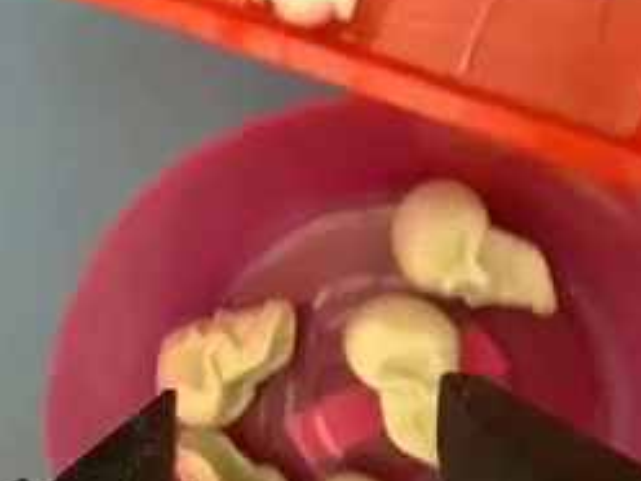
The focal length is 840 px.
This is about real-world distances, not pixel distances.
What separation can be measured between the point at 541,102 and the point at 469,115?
0.05 metres

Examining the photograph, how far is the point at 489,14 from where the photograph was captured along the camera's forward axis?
0.19 m

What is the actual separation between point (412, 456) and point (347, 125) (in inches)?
2.78

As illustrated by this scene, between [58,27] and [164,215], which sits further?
[58,27]

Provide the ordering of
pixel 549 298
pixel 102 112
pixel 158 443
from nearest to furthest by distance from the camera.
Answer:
pixel 158 443
pixel 549 298
pixel 102 112

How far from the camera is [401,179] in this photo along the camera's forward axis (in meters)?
0.18

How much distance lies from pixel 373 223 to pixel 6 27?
108mm

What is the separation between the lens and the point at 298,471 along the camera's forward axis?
0.19 m

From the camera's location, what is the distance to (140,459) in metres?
0.08

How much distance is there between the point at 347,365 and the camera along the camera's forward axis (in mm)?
186

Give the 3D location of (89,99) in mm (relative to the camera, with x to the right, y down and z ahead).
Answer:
(-58, -35, 205)

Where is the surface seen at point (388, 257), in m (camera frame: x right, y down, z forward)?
(0.014, 0.004, 0.187)

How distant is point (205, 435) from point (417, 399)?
0.05 meters

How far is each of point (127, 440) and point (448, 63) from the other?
0.425 ft

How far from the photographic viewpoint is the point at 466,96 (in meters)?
0.14

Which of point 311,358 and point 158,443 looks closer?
point 158,443

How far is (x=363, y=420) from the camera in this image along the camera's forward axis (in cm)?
18.4

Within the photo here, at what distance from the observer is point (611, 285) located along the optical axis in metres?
0.17

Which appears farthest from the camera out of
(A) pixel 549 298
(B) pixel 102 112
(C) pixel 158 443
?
(B) pixel 102 112

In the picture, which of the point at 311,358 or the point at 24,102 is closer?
the point at 311,358

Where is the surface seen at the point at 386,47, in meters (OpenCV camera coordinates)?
(0.014, -0.042, 0.189)

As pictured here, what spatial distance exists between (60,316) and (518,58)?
12.4 cm

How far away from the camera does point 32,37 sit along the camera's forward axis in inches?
8.20
